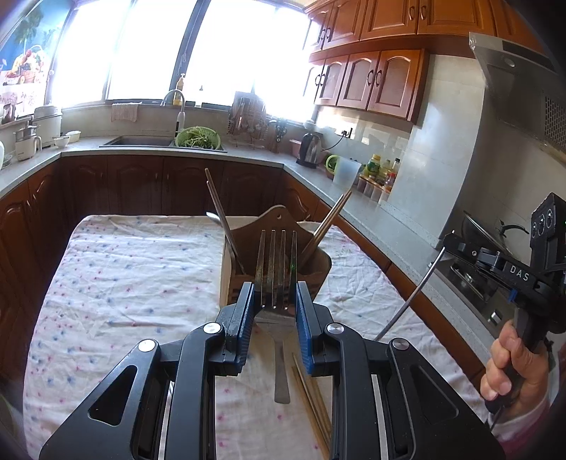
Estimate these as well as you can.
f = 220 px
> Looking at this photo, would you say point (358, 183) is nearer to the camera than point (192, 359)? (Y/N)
N.
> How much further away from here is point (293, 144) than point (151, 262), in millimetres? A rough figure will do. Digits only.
1231
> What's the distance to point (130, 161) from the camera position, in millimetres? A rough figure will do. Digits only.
974
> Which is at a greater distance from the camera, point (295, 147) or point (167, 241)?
point (295, 147)
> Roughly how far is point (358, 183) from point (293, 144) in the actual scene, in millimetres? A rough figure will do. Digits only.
687
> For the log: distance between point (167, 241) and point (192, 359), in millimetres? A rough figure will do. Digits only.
453
